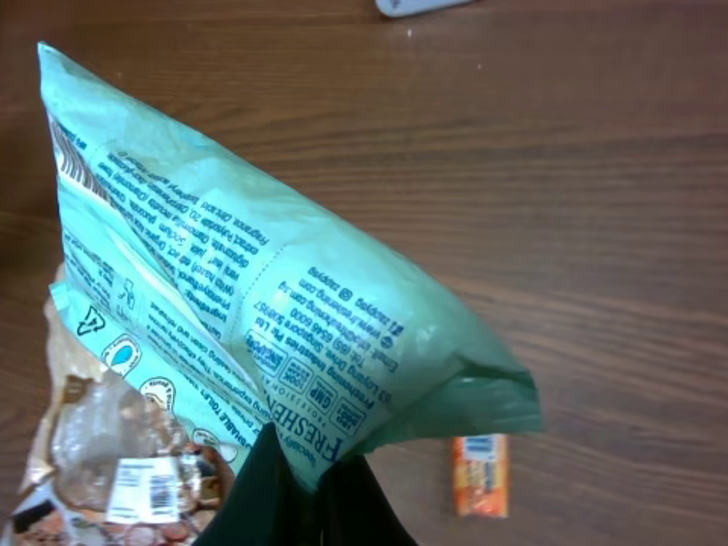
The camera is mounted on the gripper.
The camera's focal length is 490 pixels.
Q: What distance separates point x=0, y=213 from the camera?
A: about 0.427 m
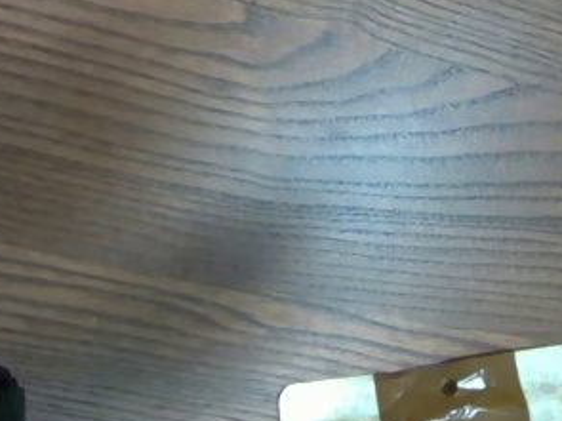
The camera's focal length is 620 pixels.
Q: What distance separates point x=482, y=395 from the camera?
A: about 0.286 m
